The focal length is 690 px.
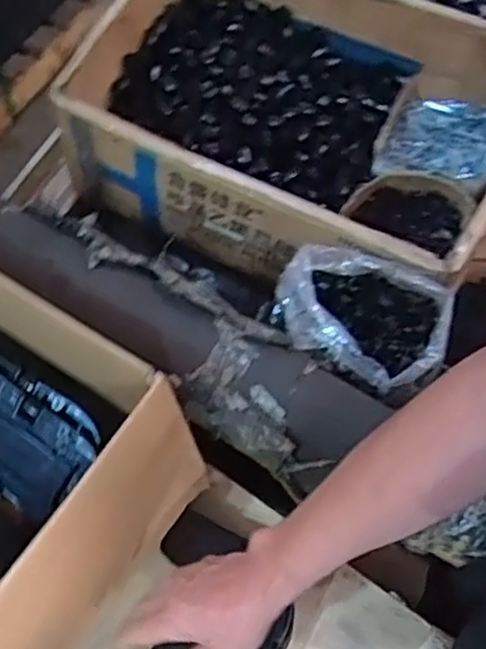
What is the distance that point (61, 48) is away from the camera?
191.8cm

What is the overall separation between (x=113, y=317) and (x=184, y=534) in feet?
0.838

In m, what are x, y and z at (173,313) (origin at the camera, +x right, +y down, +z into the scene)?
(-0.073, -0.009, 0.717)

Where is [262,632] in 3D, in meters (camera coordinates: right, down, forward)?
(0.017, 0.261, 0.567)

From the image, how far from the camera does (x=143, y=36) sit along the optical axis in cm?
103.3

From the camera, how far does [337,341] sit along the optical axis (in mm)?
729

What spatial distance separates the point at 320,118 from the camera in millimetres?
1026

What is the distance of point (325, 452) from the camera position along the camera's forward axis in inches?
26.73

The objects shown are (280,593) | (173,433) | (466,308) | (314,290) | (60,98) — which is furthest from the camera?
(466,308)

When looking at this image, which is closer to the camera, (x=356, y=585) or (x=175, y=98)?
(x=356, y=585)

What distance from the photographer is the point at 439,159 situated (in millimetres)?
991

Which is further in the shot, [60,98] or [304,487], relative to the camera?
[60,98]

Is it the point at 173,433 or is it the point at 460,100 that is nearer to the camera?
the point at 173,433

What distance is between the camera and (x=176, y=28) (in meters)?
1.063

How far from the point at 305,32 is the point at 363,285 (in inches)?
17.39

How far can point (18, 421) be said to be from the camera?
2.325ft

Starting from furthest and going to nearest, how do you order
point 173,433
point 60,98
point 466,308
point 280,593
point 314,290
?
point 466,308 > point 60,98 > point 314,290 > point 173,433 > point 280,593

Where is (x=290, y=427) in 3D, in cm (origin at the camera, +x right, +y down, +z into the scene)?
(4.4, 10.2, 67.7)

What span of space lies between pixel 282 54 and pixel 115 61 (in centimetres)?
23.3

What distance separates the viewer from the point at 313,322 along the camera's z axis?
73.4cm

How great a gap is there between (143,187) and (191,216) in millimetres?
72

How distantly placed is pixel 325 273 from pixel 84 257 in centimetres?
25.8

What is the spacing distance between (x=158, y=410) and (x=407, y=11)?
621 mm
